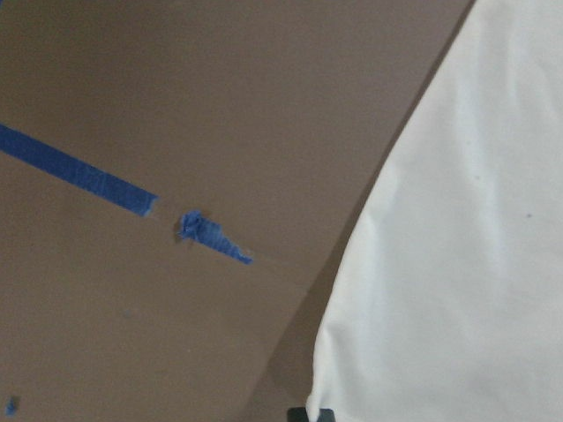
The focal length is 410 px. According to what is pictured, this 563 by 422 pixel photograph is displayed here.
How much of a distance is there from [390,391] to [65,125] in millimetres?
173

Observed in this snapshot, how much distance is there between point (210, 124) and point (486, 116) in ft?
0.38

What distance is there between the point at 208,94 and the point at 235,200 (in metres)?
0.04

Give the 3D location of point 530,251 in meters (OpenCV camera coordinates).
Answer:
(0.105, 0.017, 0.173)

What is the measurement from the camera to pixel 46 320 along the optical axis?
0.17 metres

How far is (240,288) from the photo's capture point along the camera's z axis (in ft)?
0.56

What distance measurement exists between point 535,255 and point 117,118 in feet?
0.60

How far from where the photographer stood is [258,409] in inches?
6.73

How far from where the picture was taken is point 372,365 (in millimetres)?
173

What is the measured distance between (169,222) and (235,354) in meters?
0.06

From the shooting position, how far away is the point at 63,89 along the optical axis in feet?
0.54

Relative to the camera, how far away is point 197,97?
0.548 ft

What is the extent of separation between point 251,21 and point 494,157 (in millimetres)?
115

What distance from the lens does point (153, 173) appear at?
0.549 ft

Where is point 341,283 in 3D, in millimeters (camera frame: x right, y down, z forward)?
(25, 30, 171)

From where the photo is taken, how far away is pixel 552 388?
176 millimetres

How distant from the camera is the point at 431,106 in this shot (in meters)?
0.17

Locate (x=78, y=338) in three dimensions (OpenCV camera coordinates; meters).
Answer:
(-0.083, 0.052, 0.168)
